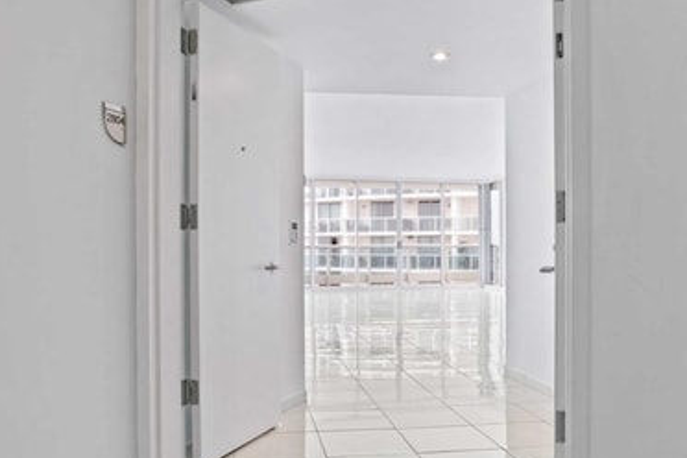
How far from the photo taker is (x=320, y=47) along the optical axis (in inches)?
156

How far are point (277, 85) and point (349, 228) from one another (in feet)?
36.6

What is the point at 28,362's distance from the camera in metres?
2.15

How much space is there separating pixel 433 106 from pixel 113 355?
20.1 feet

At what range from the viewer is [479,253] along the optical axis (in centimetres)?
1583

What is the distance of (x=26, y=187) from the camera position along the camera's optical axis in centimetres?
216

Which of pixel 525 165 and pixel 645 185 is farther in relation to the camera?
pixel 525 165

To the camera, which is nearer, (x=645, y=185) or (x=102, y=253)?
(x=645, y=185)

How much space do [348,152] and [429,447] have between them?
8194 millimetres

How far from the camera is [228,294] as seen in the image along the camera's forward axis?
10.4 feet

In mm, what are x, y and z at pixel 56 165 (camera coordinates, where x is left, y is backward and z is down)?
(1095, -2295, -243)

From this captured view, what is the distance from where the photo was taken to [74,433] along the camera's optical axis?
7.69 ft

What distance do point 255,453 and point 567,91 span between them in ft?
7.49

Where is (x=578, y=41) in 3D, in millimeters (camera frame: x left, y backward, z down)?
(-766, -2146, -615)

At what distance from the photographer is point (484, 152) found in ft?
37.8

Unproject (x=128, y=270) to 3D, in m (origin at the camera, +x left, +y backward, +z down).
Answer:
(0.95, -2.68, 0.18)

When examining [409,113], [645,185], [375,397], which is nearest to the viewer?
[645,185]

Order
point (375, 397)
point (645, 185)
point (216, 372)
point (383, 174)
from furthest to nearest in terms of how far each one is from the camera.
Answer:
point (383, 174) → point (375, 397) → point (216, 372) → point (645, 185)

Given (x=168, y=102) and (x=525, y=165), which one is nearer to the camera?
(x=168, y=102)

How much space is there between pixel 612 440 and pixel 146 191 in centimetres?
202

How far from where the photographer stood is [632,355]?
2075mm

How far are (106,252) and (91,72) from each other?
0.74 m

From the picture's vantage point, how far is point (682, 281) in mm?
2041
